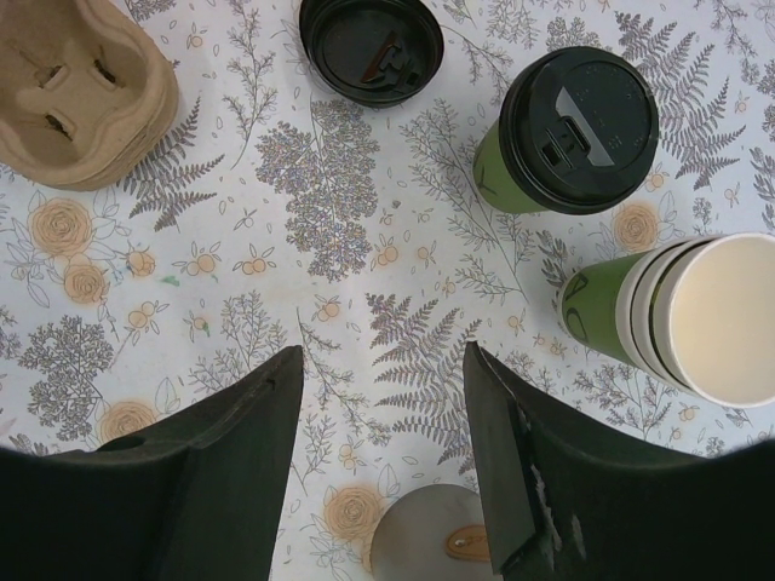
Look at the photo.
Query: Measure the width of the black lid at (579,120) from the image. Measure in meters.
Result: 0.086 m
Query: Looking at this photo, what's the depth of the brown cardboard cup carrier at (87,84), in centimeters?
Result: 29.8 cm
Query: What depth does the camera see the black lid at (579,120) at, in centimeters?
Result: 24.8 cm
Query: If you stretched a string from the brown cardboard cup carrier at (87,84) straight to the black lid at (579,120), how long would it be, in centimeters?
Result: 29.8 cm
